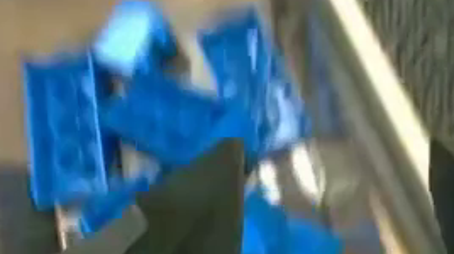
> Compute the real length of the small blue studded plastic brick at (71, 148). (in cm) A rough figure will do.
7
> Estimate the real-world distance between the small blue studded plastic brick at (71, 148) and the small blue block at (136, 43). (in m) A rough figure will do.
0.05
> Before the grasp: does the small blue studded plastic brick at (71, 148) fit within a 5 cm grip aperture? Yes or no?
Yes
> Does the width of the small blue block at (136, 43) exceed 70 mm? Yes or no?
No
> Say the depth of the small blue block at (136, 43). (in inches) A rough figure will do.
10
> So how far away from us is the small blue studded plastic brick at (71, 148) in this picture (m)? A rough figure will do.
0.24
